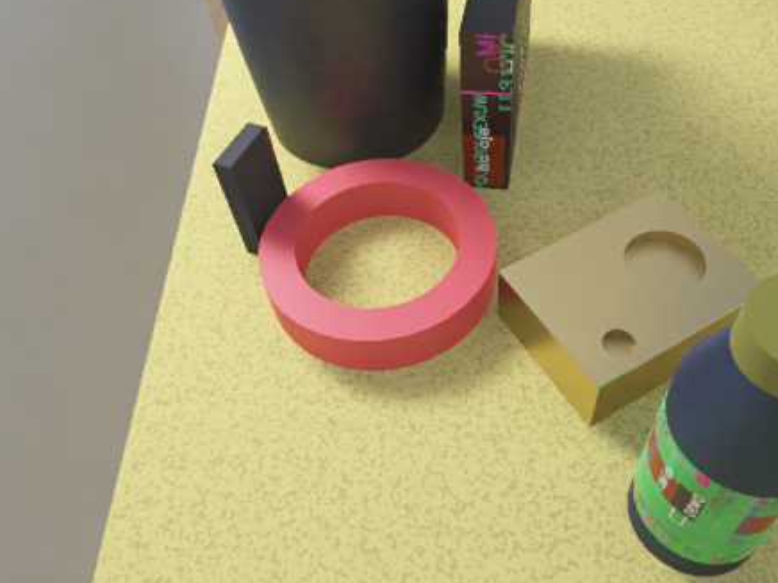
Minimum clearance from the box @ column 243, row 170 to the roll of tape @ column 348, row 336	0.4 centimetres
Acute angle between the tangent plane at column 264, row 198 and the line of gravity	0°
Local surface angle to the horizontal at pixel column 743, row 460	68°
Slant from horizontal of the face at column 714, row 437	67°
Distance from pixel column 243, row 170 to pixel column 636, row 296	17.7 centimetres
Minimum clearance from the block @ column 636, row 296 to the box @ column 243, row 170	11.9 centimetres
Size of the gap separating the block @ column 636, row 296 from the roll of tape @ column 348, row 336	0.5 centimetres
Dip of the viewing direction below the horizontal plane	52°
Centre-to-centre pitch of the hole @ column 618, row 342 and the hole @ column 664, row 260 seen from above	4.7 centimetres
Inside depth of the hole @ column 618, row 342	0.6 centimetres
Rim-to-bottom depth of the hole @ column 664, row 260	0.6 centimetres
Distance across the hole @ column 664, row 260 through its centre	3.4 centimetres
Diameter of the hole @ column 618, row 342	1.3 centimetres
